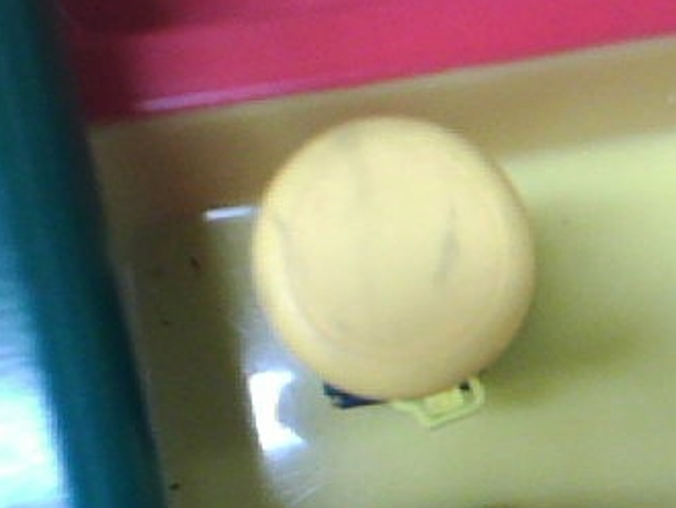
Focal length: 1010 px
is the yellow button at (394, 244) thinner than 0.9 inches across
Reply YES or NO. NO
